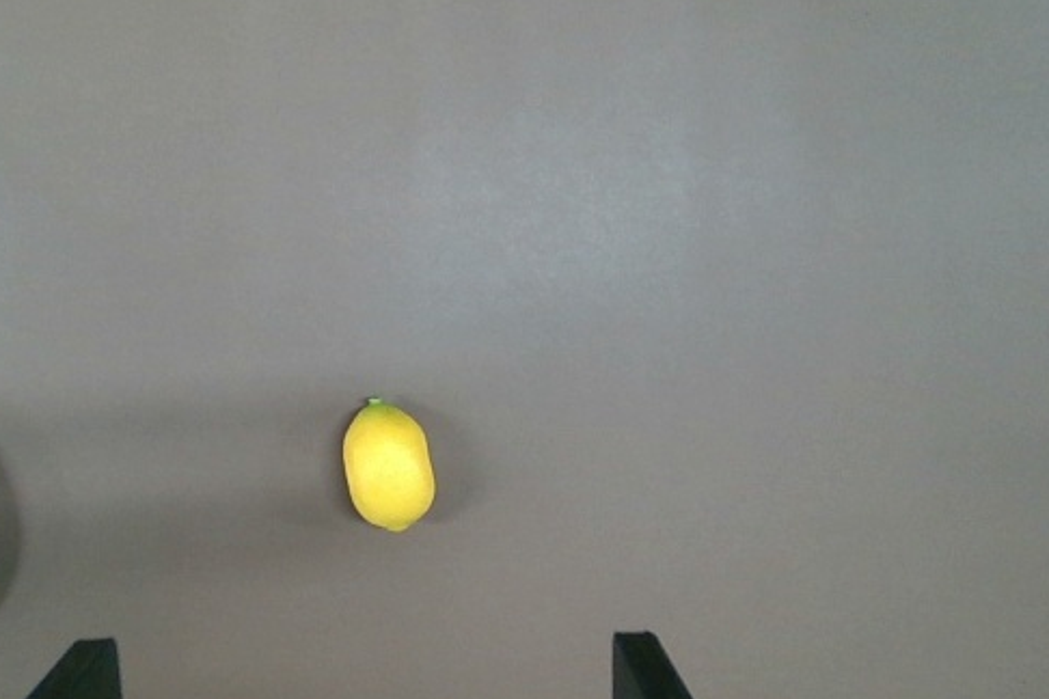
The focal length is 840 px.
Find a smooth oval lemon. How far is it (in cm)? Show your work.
Pixel: (391, 488)
Opposite edges: (374, 397), (400, 528)
Size in pixels = sqrt((400 - 374)^2 + (528 - 397)^2) = 134 px
True size ≈ 9.3 cm
Depth = focal length * true size / size in pixels = 840 * 9.3 / 134 = 58.3 cm
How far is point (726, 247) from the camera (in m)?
0.605
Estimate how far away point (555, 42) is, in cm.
59.6
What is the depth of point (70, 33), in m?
0.595
